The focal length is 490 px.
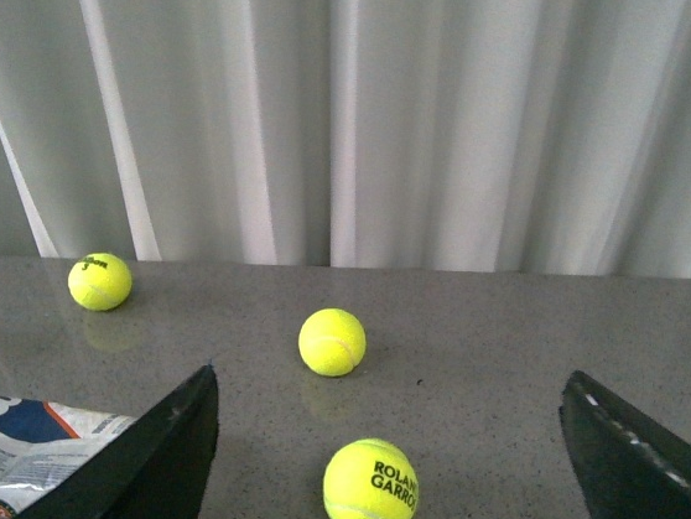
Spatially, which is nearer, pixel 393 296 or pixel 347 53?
pixel 347 53

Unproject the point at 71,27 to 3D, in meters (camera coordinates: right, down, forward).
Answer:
(-0.321, -0.271, 0.575)

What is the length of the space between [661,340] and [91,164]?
760mm

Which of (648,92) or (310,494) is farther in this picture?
(648,92)

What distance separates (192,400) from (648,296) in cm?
71.7

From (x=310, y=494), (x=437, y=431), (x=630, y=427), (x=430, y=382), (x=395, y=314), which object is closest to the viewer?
(x=630, y=427)

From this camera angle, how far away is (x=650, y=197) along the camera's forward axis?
0.685m

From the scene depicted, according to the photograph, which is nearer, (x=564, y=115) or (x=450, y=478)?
(x=450, y=478)

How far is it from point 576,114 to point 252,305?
0.475 m

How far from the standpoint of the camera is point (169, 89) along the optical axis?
0.603 m

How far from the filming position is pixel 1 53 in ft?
1.850

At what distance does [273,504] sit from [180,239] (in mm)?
438

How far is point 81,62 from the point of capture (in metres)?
0.594

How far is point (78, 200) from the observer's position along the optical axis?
0.691 m

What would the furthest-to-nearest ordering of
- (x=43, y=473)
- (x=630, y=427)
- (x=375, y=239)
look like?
(x=375, y=239), (x=43, y=473), (x=630, y=427)

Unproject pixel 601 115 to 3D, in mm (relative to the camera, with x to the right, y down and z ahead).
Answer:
(312, -175, 604)

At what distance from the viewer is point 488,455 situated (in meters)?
0.421

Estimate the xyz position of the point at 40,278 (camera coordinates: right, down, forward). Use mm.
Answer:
(-423, 26, 674)

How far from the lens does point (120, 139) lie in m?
0.605

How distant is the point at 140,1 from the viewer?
542 millimetres

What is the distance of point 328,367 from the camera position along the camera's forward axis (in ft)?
1.578

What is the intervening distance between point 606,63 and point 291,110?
1.225 ft

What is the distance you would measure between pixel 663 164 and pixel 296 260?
0.514 m
